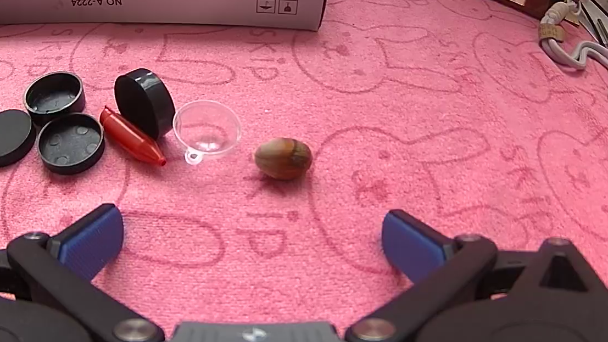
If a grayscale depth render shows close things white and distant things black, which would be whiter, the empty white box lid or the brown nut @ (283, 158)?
the brown nut
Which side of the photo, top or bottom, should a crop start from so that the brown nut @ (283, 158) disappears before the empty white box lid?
bottom
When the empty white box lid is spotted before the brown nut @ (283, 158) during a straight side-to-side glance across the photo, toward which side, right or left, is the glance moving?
right
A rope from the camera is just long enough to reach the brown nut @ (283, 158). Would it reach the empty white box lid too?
no
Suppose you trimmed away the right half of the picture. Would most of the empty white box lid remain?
yes
